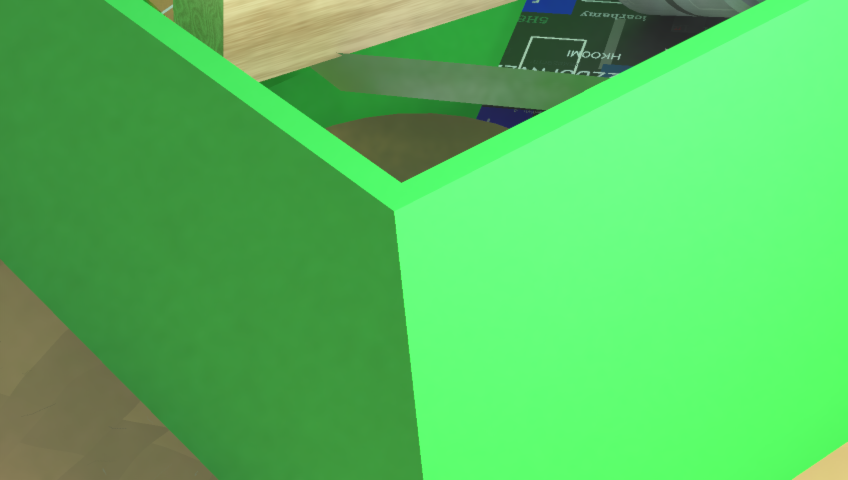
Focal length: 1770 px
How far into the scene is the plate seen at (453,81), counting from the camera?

About 748 mm.

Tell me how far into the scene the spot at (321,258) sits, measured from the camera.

About 547 mm.

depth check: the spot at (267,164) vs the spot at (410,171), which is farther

The spot at (410,171).

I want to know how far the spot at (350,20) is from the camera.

About 729 mm.

